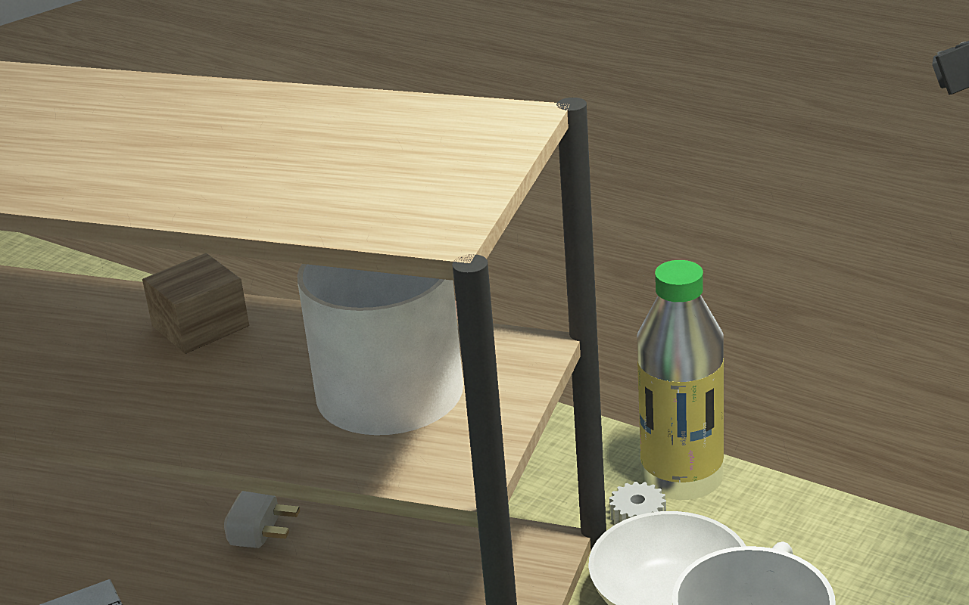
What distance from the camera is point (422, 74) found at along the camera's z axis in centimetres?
324.6

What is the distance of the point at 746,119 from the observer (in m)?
2.983

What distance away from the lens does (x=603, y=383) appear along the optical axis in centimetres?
233.2

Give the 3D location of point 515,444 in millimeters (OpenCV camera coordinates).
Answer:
(17, 78, 927)

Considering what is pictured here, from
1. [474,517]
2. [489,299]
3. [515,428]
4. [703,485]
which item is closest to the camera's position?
[489,299]

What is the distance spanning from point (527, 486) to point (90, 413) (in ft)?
1.038

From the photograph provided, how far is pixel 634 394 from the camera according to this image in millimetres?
2304

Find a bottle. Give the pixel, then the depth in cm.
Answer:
(680, 387), 108.3 cm

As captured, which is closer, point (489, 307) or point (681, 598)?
point (489, 307)

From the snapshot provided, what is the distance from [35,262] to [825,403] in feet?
3.816

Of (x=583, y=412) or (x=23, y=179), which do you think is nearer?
(x=23, y=179)

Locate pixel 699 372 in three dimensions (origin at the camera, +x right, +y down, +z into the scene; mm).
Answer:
(137, 45, 1078)

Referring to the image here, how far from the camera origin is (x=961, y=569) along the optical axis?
41.50 inches

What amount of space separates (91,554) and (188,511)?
70 millimetres

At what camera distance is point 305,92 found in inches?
38.32

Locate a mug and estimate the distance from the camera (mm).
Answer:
(381, 348), 913 mm

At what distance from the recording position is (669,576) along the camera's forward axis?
3.485ft

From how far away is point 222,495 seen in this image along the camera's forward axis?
115.5 centimetres

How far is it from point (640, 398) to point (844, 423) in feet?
3.821
